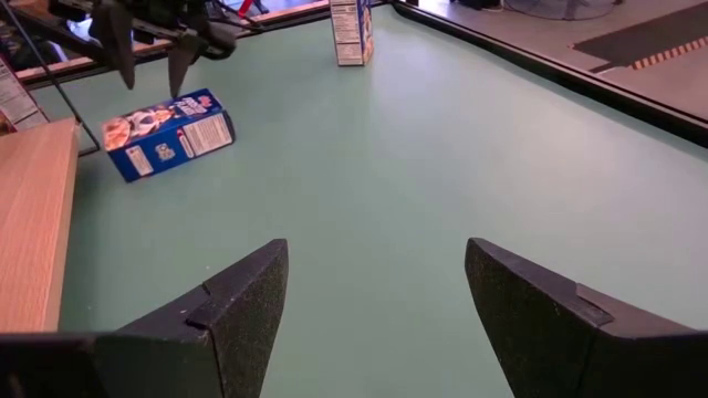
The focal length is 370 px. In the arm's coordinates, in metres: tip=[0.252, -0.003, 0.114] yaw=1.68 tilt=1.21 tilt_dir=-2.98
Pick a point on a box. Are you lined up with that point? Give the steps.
Box: at (166, 131)
Spot straight below the gripper: below the image
Gap right in the image: about -0.213 m
Gap up in the image: about 0.254 m
Image right, in the arm's axes = (cos(yaw), sin(yaw)) = (cos(1.68), sin(1.68)) = (-0.109, 0.994)
Image up, in the arm's axes = (-sin(yaw), cos(yaw)) = (-0.994, -0.109)
Move = gap right * image right + gap up * image up = -0.213 * (-0.109, 0.994) + 0.254 * (-0.994, -0.109) = (-0.229, -0.239) m
Target = tip + move = (0.252, -0.003) + (-0.229, -0.239) = (0.023, -0.242) m
Distance to move = sqrt((-0.229)^2 + (-0.239)^2) = 0.331 m
Lined up (within 0.02 m)? 0.331 >= 0.02, so no
